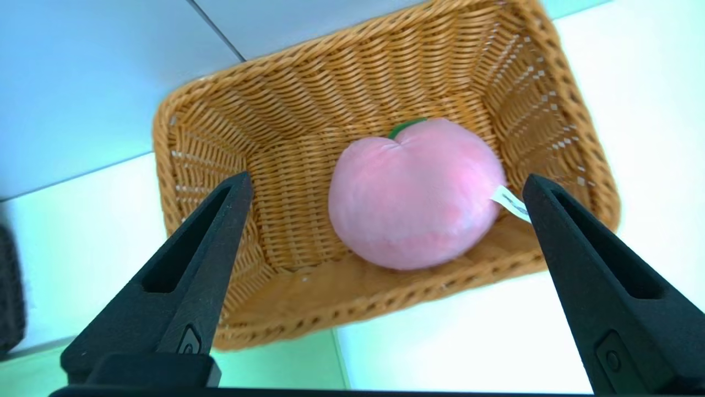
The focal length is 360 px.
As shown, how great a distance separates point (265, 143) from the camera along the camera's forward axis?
0.341 m

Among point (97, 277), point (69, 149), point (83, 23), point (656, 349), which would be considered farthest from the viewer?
point (97, 277)

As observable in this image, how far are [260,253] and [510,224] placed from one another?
0.697 feet

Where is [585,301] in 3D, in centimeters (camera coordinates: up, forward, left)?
(-2.3, 8.3, -5.4)

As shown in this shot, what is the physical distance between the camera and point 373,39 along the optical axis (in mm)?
254

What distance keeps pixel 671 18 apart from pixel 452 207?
28.0 centimetres

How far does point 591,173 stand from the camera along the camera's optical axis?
21.7 centimetres

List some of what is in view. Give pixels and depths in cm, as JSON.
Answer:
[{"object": "pink plush peach", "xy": [413, 193], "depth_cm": 24.1}]

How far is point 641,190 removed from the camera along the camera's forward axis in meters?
0.294

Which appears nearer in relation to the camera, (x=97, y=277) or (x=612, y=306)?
(x=612, y=306)

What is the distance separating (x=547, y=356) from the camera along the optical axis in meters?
0.285

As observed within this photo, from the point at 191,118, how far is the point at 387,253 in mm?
187

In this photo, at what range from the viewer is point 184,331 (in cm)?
7.1

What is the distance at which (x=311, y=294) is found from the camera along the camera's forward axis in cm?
26.4

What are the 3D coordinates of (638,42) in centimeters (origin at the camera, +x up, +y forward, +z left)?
(14.0, 31.4, -25.0)

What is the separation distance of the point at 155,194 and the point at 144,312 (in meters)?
0.346

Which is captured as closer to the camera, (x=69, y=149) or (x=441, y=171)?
(x=441, y=171)

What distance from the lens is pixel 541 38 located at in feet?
0.765
